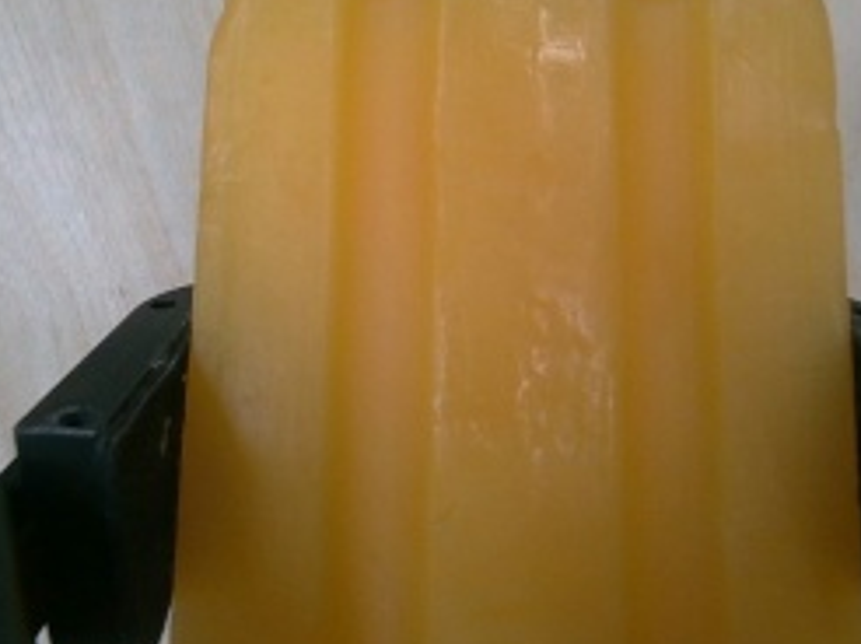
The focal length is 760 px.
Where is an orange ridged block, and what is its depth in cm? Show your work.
Position in the image: (523, 495)
Edges: (197, 322), (845, 322)
Size in the image = 845 - 197 = 648 px
Real size ≈ 6.6 cm
Distance from the camera = focal length * real size / size in the image = 760 * 6.6 / 648 = 7.7 cm
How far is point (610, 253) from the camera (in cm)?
7.7
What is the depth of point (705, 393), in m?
0.076
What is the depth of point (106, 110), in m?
0.149
